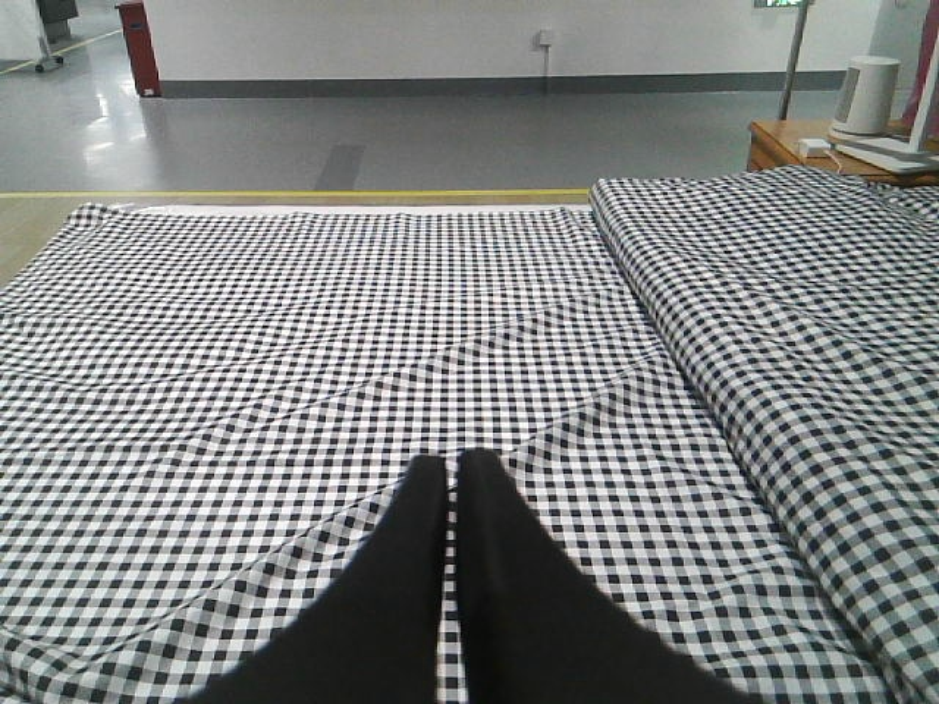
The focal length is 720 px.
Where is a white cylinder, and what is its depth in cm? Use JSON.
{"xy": [866, 101], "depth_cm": 178.8}
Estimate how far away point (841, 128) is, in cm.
184.8
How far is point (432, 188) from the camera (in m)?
3.14
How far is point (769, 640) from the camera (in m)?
0.59
